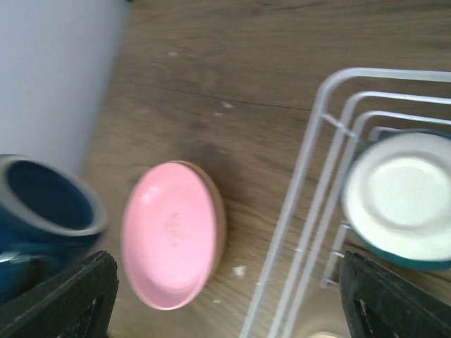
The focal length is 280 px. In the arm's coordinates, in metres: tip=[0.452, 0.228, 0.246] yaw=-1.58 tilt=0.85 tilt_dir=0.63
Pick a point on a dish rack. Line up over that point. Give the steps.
Dish rack: pixel (294, 286)
Where the gripper would land: (354, 241)
Offset right in the picture ≈ -0.069 m
Offset up in the picture ≈ -0.052 m
Picture right, in the arm's axes = (cos(yaw), sin(yaw)) = (cos(-1.58), sin(-1.58)) = (-0.009, -1.000)
Picture up, in the arm's axes = (-sin(yaw), cos(yaw)) = (1.000, -0.009)
Move = offset right × picture right + offset up × picture up = -0.069 × (-0.009, -1.000) + (-0.052) × (1.000, -0.009) = (-0.051, 0.069) m
Target = tip + move = (0.452, 0.228) + (-0.051, 0.069) = (0.401, 0.297) m
Distance to move = √((-0.051)² + 0.069²) = 0.086 m
Already lined up (within 0.02 m)? 0.086 ≥ 0.02, so no
